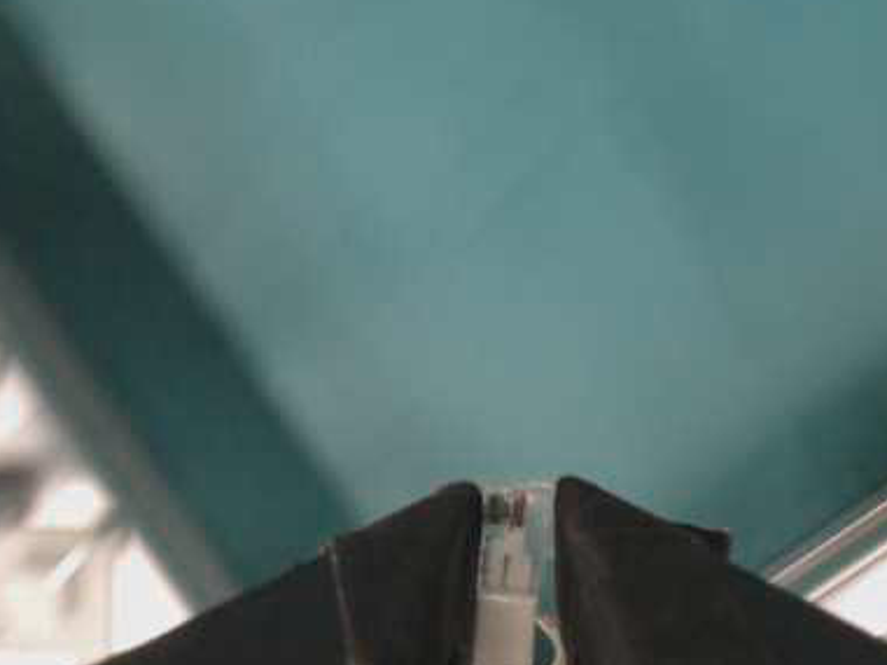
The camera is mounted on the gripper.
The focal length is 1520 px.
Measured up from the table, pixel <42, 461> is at 31mm.
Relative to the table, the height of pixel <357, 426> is 0mm.
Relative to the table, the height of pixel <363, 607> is 152mm.
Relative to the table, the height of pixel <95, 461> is 25mm.
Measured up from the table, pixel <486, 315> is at 0mm.
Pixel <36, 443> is 31mm above the table.
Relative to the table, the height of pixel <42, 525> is 33mm.
